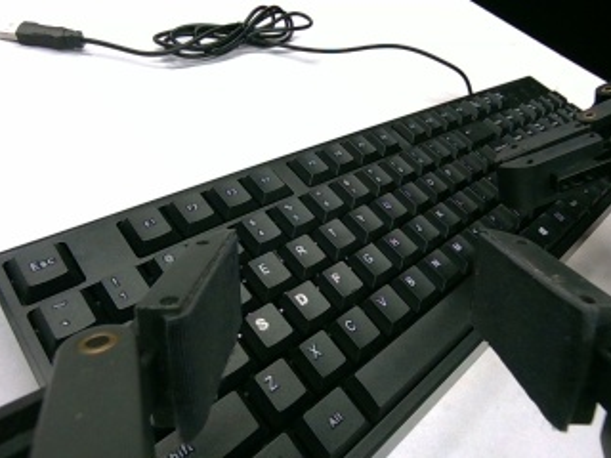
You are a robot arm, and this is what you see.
Could you work out the distance between the point at (550, 212) and the point at (18, 266), in mm? Number only.
=> 260
Is the point at (550, 212) at less than 300 mm from the camera?
=> Yep.
The point at (447, 86) — depth, in mm? Number only.
=> 360
